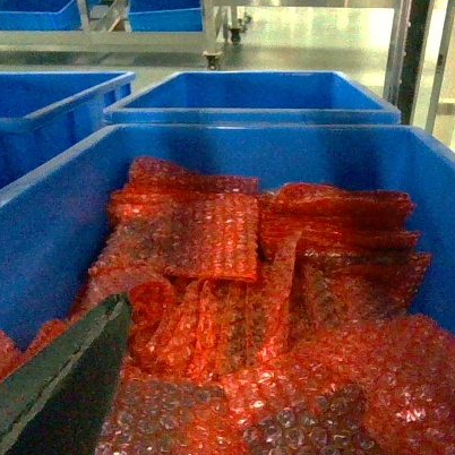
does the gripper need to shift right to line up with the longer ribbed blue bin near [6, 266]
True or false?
False
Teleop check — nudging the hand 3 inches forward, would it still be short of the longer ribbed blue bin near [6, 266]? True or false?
True
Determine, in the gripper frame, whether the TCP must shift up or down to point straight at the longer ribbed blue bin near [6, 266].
Down
